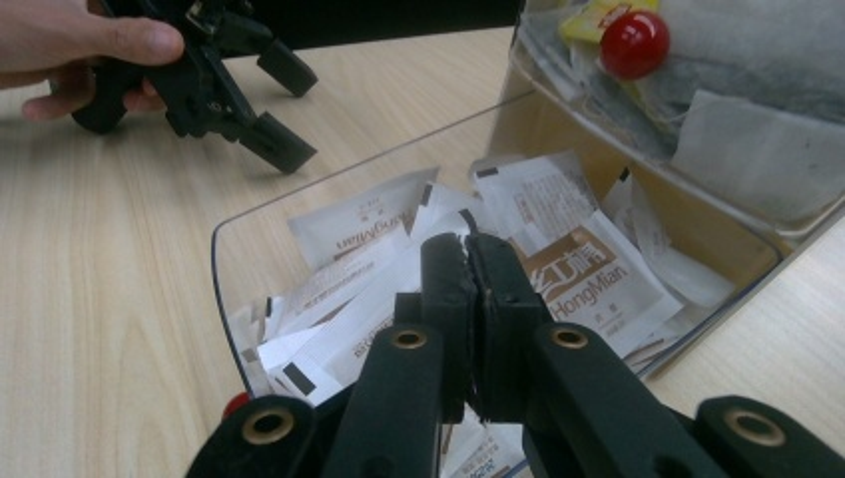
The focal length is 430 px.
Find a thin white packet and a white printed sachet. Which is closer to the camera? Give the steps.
Thin white packet: at (341, 226), depth ≈ 18.4 cm
White printed sachet: at (594, 281), depth ≈ 16.1 cm
Compare the depths: 16.1 < 18.4
Closer: white printed sachet
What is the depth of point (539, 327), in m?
0.075
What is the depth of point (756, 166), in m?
0.114
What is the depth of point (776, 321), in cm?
23.5
